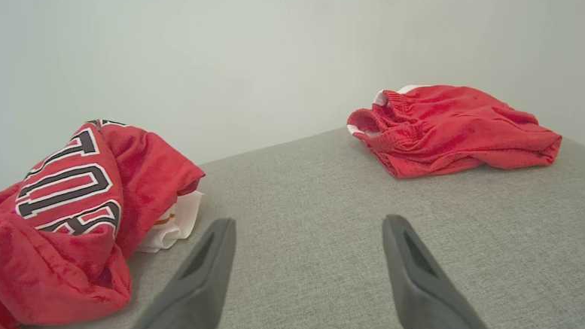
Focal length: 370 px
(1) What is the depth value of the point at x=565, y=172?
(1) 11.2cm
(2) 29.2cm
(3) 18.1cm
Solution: 2
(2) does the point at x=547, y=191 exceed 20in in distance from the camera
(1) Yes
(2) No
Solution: 2
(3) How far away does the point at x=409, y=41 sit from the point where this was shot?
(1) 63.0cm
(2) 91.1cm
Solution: 1
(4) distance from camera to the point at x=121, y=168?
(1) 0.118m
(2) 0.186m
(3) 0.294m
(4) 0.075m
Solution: 3
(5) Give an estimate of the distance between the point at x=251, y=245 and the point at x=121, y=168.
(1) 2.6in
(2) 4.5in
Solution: 2
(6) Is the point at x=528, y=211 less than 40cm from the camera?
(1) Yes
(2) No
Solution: 1
